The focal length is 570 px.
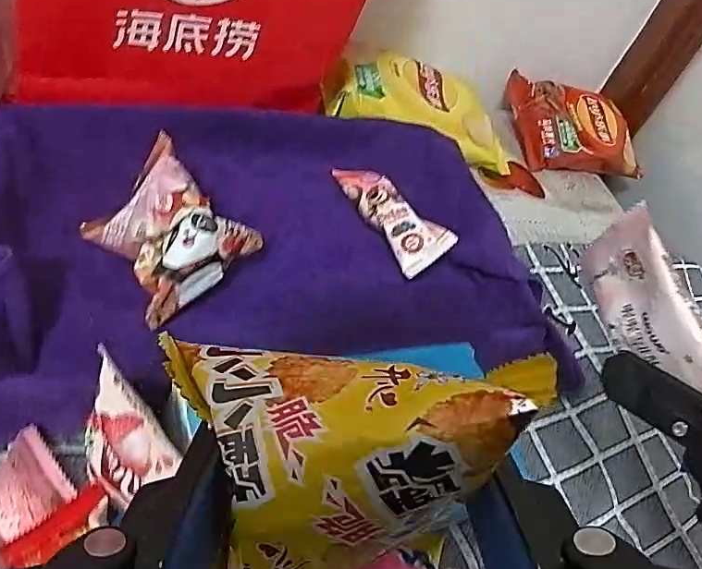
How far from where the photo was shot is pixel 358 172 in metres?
0.417

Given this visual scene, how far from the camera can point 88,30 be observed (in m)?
0.305

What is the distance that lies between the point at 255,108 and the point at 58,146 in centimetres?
14.2

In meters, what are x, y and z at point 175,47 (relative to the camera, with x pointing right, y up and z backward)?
(-0.114, 0.155, -0.337)

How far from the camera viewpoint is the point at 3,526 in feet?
0.628

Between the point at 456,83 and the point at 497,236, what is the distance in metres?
0.206

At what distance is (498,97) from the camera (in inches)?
25.10

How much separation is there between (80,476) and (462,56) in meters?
0.533

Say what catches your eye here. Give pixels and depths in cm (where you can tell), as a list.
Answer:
- purple cloth (275, 234)
- yellow snack bag (349, 442): 8.6 cm
- star-shaped packet (173, 230): 29.0 cm
- smaller packet (395, 221): 37.2 cm

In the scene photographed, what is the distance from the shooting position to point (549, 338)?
1.172 feet

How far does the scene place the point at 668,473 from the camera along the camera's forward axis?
0.354 meters

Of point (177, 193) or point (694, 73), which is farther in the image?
point (694, 73)

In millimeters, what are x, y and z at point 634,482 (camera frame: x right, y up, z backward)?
(196, -137, -343)

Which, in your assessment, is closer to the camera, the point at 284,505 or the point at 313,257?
the point at 284,505

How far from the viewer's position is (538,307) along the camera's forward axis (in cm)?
36.4

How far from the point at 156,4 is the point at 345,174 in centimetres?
18.4

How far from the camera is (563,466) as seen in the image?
0.337m

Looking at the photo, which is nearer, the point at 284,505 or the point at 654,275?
the point at 284,505
